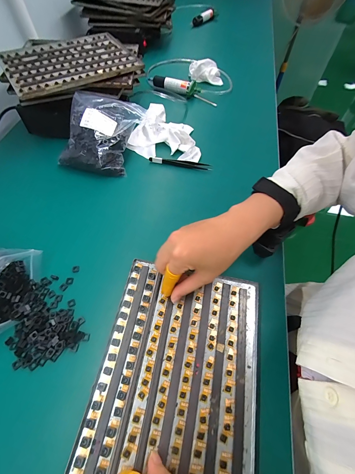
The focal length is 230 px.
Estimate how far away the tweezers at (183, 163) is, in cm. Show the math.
Opposite edges: (148, 159), (211, 168)
True size parallel to the image plane ~ 12.5 cm
Apparent size = sqrt((211 - 148)**2 + (168 - 159)**2) = 64 px
Distance from the camera = focal length * true size / apparent size = 230 * 12.5 / 64 = 44.9 cm
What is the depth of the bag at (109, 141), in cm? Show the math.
Opposite edges: (111, 97), (93, 173)
True size parallel to the image plane ~ 15.3 cm
Apparent size = sqrt((111 - 93)**2 + (173 - 97)**2) = 78 px
Distance from the camera = focal length * true size / apparent size = 230 * 15.3 / 78 = 45.1 cm
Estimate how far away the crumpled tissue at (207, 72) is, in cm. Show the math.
Opposite edges: (189, 72), (220, 72)
True size parallel to the image plane ~ 8.6 cm
Apparent size = 220 - 189 = 31 px
Distance from the camera = focal length * true size / apparent size = 230 * 8.6 / 31 = 63.8 cm
